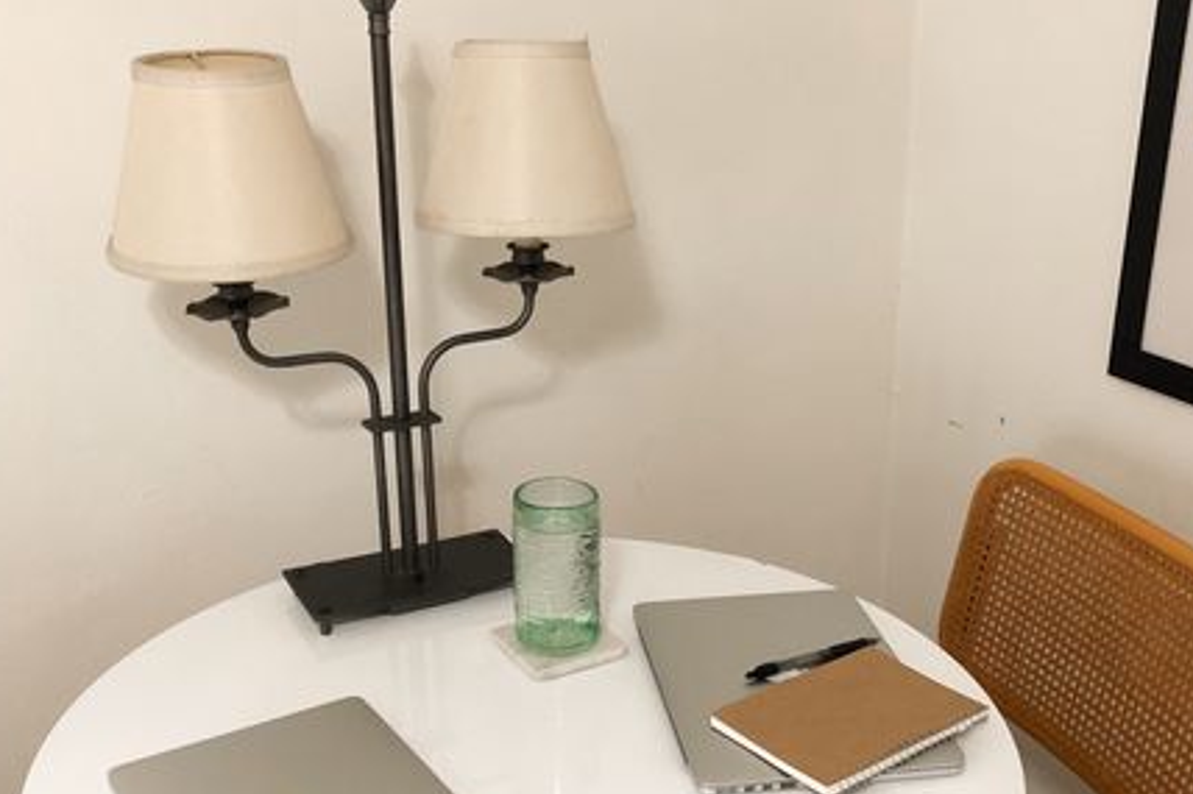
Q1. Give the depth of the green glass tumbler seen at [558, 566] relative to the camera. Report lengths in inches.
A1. 69 in

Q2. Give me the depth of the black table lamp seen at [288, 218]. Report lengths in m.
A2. 1.66 m

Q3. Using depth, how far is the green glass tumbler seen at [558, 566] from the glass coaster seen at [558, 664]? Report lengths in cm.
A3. 8 cm

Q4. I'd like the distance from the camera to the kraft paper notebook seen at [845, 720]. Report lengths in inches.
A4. 64 in

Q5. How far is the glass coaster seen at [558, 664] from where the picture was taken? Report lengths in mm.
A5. 1763 mm

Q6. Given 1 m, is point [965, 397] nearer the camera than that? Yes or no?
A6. no

